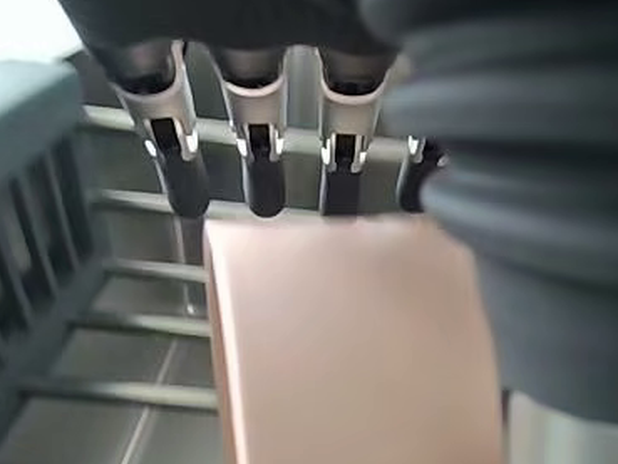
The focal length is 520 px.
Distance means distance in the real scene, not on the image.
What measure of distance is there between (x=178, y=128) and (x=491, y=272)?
11.5cm

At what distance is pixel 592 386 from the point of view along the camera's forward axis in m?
0.051

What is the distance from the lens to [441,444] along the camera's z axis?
69 millimetres

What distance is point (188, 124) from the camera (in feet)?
0.504

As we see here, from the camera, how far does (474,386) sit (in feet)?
0.240

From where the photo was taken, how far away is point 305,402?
69 millimetres

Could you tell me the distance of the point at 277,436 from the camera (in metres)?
0.067

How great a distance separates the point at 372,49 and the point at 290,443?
0.077 meters

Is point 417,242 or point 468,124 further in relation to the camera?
point 417,242

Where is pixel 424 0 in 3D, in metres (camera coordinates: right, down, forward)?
(0.011, -0.022, 0.055)

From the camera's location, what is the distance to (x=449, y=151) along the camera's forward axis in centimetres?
5.7

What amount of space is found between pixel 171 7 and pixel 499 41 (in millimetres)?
59

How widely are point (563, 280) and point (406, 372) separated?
1.16 inches

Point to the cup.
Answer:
[349, 436]

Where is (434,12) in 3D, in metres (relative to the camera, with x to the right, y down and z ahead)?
(0.012, -0.021, 0.055)

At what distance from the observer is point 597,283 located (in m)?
0.048

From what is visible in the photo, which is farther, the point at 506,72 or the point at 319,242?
the point at 319,242
